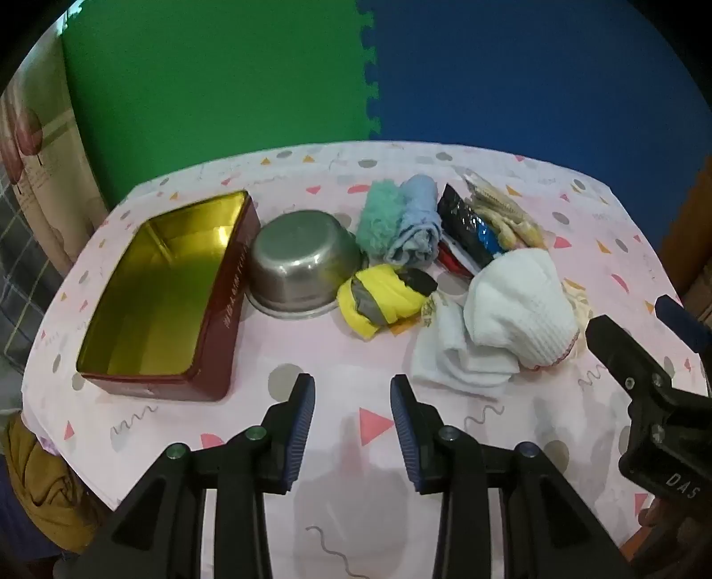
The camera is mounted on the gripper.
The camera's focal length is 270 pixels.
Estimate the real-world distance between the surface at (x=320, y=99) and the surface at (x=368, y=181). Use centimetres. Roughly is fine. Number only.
22
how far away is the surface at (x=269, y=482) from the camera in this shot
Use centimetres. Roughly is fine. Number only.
6
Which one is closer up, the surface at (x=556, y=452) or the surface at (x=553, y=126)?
surface at (x=556, y=452)
